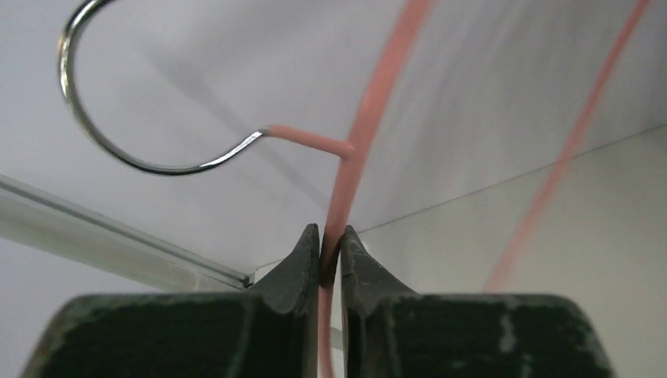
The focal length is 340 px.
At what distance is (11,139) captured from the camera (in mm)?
420

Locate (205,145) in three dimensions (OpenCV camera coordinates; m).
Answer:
(-0.169, -0.059, 0.441)

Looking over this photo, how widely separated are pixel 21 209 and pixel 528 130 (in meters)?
0.507

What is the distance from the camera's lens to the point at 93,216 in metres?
0.552

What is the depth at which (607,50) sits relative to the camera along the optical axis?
35.2 centimetres

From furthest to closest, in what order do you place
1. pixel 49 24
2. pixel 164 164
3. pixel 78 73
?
1. pixel 164 164
2. pixel 78 73
3. pixel 49 24

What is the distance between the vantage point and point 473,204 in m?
0.548

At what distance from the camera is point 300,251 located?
0.108 metres

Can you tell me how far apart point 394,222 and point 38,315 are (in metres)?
0.557

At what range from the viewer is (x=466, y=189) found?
0.544m

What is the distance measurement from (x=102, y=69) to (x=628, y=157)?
0.655 meters

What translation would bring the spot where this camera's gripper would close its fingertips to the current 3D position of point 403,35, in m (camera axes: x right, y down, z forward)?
(0.066, -0.164, 0.170)

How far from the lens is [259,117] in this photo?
0.407 metres

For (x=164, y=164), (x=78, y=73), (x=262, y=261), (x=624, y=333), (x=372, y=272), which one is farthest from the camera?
(x=262, y=261)

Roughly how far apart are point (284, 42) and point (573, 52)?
0.302 meters

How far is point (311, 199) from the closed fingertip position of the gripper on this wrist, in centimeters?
40.4

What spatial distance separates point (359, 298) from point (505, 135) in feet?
1.475

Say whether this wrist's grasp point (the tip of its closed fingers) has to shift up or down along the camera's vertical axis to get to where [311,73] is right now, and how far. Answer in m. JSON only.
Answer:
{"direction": "up", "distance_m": 0.143}

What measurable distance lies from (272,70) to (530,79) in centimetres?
28.7

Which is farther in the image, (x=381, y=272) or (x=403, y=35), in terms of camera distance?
(x=403, y=35)

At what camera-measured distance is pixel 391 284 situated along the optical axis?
8.3 centimetres

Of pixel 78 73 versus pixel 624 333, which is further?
pixel 624 333

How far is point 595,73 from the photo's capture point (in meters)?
0.374

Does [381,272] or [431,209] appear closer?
[381,272]

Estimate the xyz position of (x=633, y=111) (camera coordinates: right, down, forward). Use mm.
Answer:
(379, -101, 426)

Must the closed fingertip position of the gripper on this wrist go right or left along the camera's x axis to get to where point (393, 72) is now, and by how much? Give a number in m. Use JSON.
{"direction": "right", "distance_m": 0.063}

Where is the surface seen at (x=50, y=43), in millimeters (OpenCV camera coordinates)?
(-273, -141, 322)
